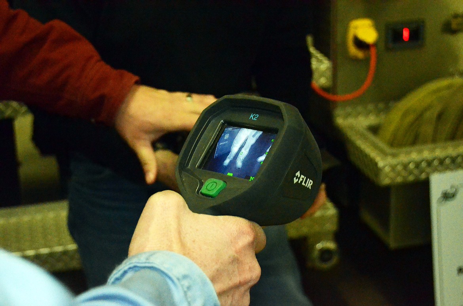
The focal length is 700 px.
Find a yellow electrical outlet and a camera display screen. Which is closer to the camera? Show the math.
Yellow electrical outlet: at (362, 35), depth ≈ 111.3 cm
Camera display screen: at (239, 152), depth ≈ 60.7 cm
Compare the depths: 60.7 < 111.3
Closer to the camera: camera display screen
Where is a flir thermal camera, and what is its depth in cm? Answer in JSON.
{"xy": [249, 161], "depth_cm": 59.3}
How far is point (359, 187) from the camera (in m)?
1.358
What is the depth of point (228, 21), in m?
0.800
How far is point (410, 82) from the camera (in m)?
1.193
